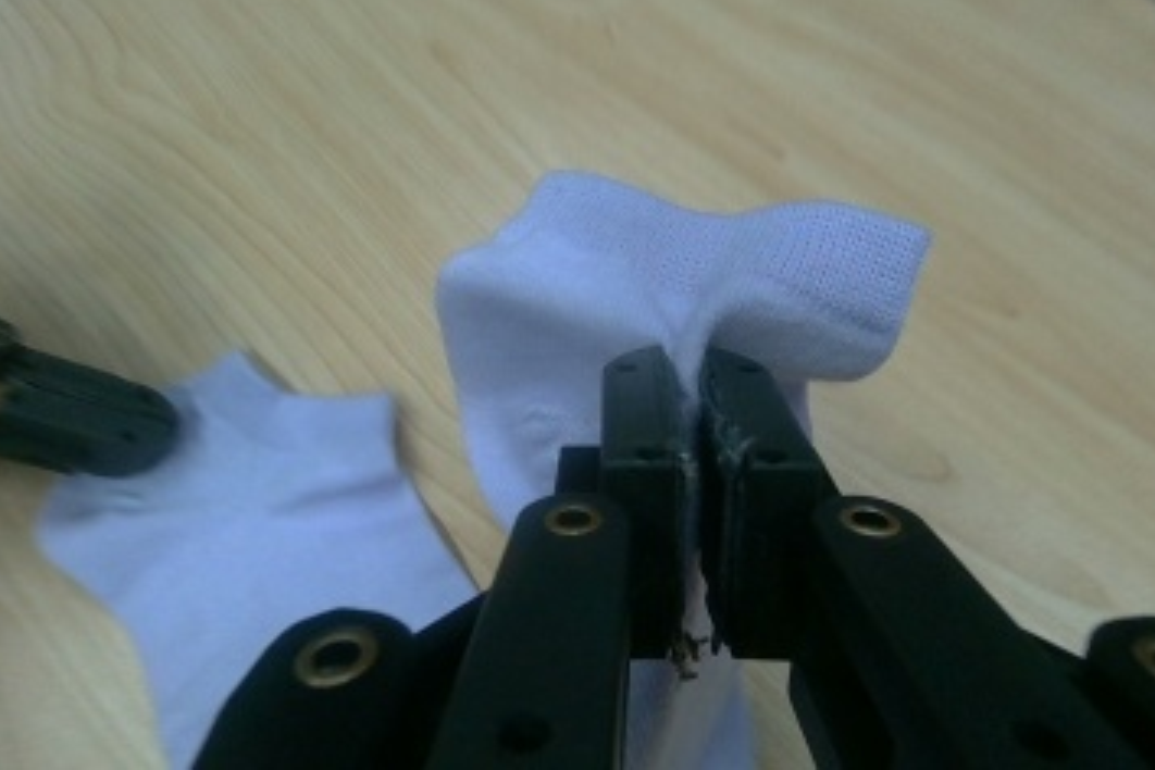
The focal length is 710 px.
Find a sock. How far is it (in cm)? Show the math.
Position in the image: (272, 533)
Endpoints: (116, 614), (394, 450)
Apparent span = √((394 − 116)² + (614 − 450)²) = 323 px
Physical span ≈ 8.4 cm
Distance = focal length × physical span ÷ apparent span = 710 × 8.4 ÷ 323 = 18.5 cm
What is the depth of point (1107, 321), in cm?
23.2
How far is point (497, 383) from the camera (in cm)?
12.7
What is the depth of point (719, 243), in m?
0.11
